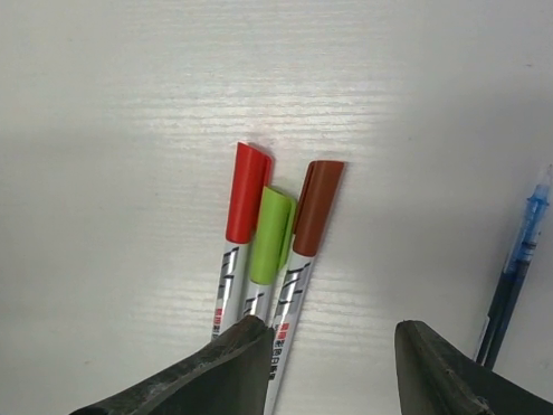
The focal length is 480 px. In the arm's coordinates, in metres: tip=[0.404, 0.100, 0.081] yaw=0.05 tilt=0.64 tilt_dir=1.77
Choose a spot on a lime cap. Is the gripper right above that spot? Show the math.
Lime cap: at (269, 237)
Spot straight below the gripper: (350, 271)
Offset right in the picture ~ -0.034 m
Offset up in the picture ~ 0.016 m
Picture right, in the arm's axes = (cos(yaw), sin(yaw)) = (cos(0.05), sin(0.05)) = (0.999, 0.050)
Picture up, in the arm's axes = (-sin(yaw), cos(yaw)) = (-0.050, 0.999)
Move = offset right * picture right + offset up * picture up = -0.034 * (0.999, 0.050) + 0.016 * (-0.050, 0.999) = (-0.035, 0.014) m
Goal = tip + move = (0.404, 0.100) + (-0.035, 0.014) = (0.369, 0.114) m
Distance to move = sqrt((-0.035)**2 + 0.014**2) = 0.038 m
Lined up (within 0.02 m)? 0.038 >= 0.02, so no
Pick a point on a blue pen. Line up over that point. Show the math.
Blue pen: at (509, 285)
Spot straight below the gripper: (350, 271)
Offset right in the picture ~ 0.068 m
Offset up in the picture ~ -0.002 m
Picture right, in the arm's axes = (cos(yaw), sin(yaw)) = (cos(0.05), sin(0.05)) = (0.999, 0.050)
Picture up, in the arm's axes = (-sin(yaw), cos(yaw)) = (-0.050, 0.999)
Move = offset right * picture right + offset up * picture up = 0.068 * (0.999, 0.050) + (-0.002) * (-0.050, 0.999) = (0.068, 0.001) m
Goal = tip + move = (0.404, 0.100) + (0.068, 0.001) = (0.472, 0.101) m
Distance to move = sqrt(0.068**2 + 0.001**2) = 0.068 m
Lined up to begin with (within 0.02 m)? 0.068 >= 0.02, so no
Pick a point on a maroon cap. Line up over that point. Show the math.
Maroon cap: at (318, 207)
Spot straight below the gripper: (350, 271)
Offset right in the picture ~ -0.014 m
Offset up in the picture ~ 0.030 m
Picture right, in the arm's axes = (cos(yaw), sin(yaw)) = (cos(0.05), sin(0.05)) = (0.999, 0.050)
Picture up, in the arm's axes = (-sin(yaw), cos(yaw)) = (-0.050, 0.999)
Move = offset right * picture right + offset up * picture up = -0.014 * (0.999, 0.050) + 0.030 * (-0.050, 0.999) = (-0.015, 0.029) m
Goal = tip + move = (0.404, 0.100) + (-0.015, 0.029) = (0.389, 0.129) m
Distance to move = sqrt((-0.015)**2 + 0.029**2) = 0.033 m
Lined up to begin with (within 0.02 m)? 0.033 >= 0.02, so no
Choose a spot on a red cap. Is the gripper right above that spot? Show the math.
Red cap: at (247, 192)
Spot straight below the gripper: (350, 271)
Offset right in the picture ~ -0.043 m
Offset up in the picture ~ 0.035 m
Picture right, in the arm's axes = (cos(yaw), sin(yaw)) = (cos(0.05), sin(0.05)) = (0.999, 0.050)
Picture up, in the arm's axes = (-sin(yaw), cos(yaw)) = (-0.050, 0.999)
Move = offset right * picture right + offset up * picture up = -0.043 * (0.999, 0.050) + 0.035 * (-0.050, 0.999) = (-0.045, 0.033) m
Goal = tip + move = (0.404, 0.100) + (-0.045, 0.033) = (0.359, 0.133) m
Distance to move = sqrt((-0.045)**2 + 0.033**2) = 0.056 m
Lined up (within 0.02 m)? 0.056 >= 0.02, so no
